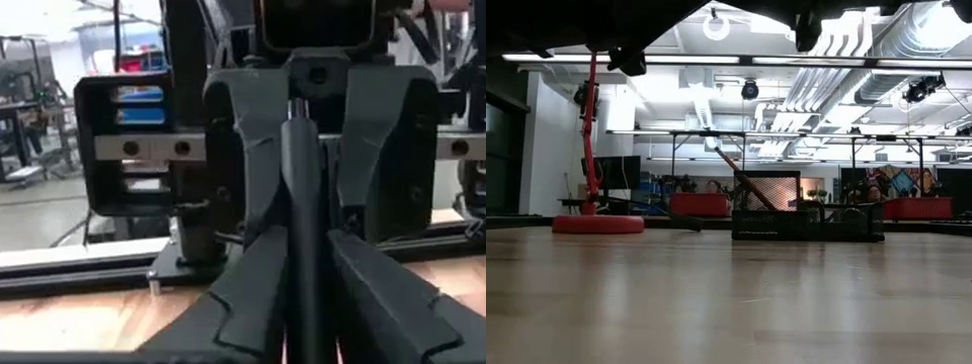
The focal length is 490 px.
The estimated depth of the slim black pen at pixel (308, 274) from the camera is 0.098 m.
